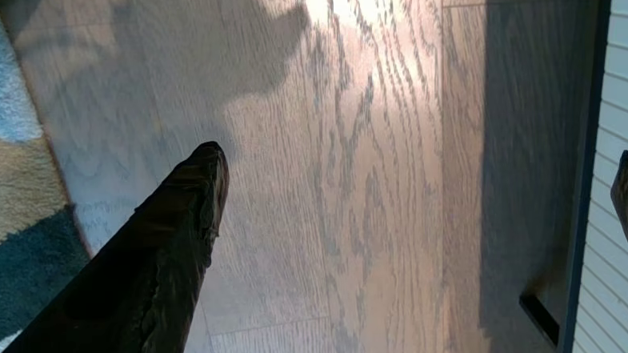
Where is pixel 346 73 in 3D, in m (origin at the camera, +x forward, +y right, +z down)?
(0.470, 0.031, -0.093)

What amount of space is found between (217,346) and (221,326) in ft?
0.09

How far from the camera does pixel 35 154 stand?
470 mm

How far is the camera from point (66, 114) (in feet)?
1.53

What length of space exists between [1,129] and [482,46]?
0.42m

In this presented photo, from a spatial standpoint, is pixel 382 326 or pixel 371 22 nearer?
pixel 371 22

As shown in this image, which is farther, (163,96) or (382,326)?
(382,326)

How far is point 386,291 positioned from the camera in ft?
1.82

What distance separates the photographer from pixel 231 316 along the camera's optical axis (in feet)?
1.80

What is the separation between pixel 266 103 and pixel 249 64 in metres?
0.04

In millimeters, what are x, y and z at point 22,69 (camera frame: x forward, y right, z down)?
(450, -234, -86)

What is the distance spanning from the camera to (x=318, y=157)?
49.6cm

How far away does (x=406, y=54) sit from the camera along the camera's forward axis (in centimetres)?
46.7

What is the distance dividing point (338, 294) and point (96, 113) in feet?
0.95

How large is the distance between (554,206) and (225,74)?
0.37 metres

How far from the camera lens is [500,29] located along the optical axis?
18.30 inches

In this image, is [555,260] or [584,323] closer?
[584,323]

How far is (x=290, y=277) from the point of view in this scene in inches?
21.26

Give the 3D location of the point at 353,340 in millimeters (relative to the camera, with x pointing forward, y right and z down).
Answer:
(577, 45, 186)

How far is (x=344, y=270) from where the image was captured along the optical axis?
0.54 m

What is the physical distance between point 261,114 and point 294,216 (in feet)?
0.35
